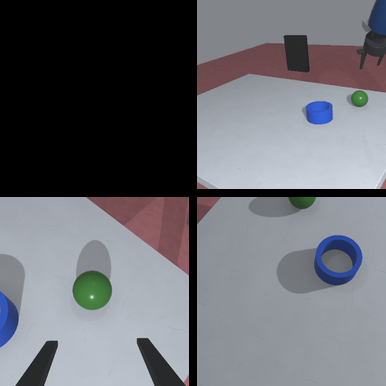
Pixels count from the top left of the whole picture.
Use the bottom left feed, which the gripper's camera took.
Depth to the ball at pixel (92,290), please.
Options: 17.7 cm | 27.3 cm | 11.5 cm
27.3 cm
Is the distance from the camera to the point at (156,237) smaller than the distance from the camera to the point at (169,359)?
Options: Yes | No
No
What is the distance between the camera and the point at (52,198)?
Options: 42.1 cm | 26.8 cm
42.1 cm
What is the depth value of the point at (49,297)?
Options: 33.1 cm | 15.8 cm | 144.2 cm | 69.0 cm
33.1 cm
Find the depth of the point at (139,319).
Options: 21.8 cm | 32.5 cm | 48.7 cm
32.5 cm
